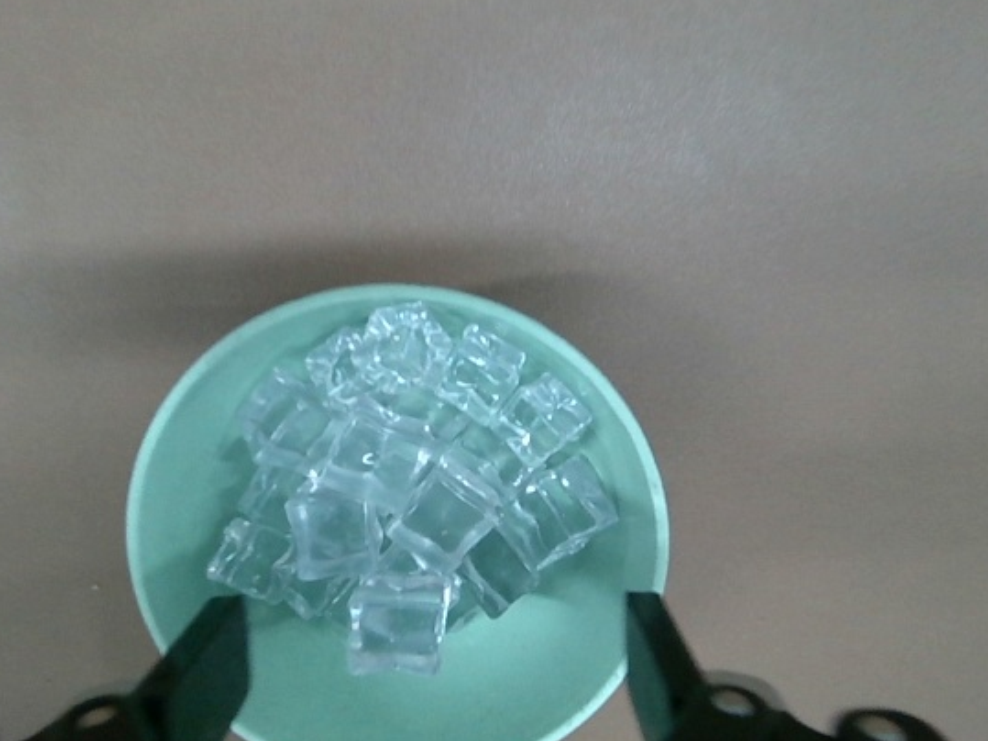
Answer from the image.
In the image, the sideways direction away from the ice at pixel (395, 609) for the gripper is right.
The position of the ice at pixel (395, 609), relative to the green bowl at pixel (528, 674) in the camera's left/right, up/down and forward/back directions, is 4 centimetres to the left, 1 centimetre up and 1 centimetre forward.
